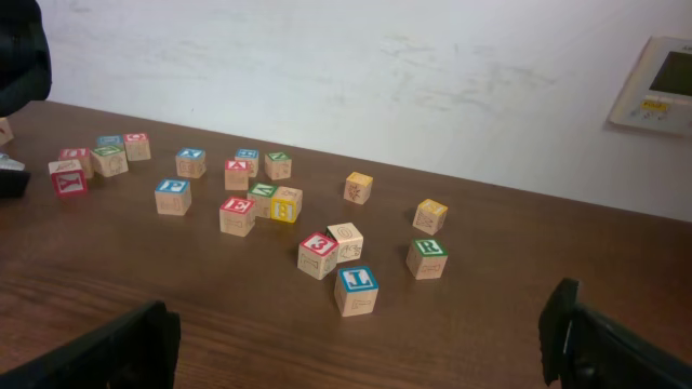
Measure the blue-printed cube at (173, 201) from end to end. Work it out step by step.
Actual size ≈ 4.1 cm
Opposite edges: (173, 179), (173, 214)
Apparent size = 214 - 179 = 35 px
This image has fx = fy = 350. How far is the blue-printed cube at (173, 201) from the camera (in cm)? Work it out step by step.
Distance from the camera = focal length · actual size / apparent size = 350 · 4.1 / 35 = 41.0 cm
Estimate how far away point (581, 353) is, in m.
0.078
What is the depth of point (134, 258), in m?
0.341
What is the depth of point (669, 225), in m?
0.581
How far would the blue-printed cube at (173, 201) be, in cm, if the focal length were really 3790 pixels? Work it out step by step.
Distance from the camera = focal length · actual size / apparent size = 3790 · 4.1 / 35 = 444.0 cm
